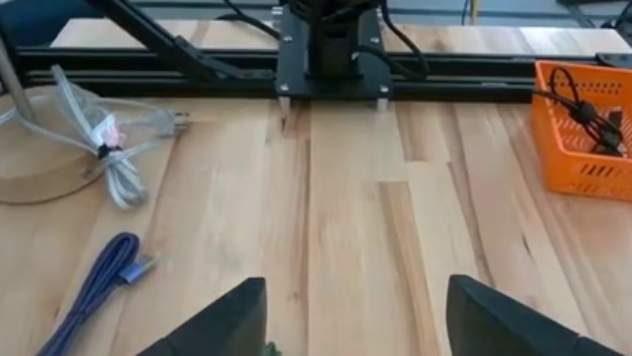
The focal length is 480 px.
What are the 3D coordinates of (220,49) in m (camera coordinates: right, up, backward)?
(-0.117, 0.155, -0.599)

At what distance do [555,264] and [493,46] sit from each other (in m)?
0.352

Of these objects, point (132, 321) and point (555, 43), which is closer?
point (132, 321)

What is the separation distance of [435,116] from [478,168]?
88 millimetres

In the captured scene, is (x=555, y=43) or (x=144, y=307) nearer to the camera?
(x=144, y=307)

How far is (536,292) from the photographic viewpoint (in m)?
0.370

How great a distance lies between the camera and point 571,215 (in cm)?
43.1

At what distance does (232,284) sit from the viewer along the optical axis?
14.55 inches

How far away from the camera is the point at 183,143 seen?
0.492 m

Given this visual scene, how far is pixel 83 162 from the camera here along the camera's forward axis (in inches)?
16.72

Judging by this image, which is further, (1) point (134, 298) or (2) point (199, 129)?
(2) point (199, 129)

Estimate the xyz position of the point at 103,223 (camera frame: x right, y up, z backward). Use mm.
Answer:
(-183, -39, -411)

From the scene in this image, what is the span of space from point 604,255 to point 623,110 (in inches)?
7.85

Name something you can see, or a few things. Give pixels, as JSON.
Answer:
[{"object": "silver cable", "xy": [98, 137]}]

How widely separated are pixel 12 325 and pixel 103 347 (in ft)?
0.238

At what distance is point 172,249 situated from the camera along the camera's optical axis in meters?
0.393

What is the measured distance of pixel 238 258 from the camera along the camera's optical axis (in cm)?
38.7

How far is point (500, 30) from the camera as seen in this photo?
2.231 feet
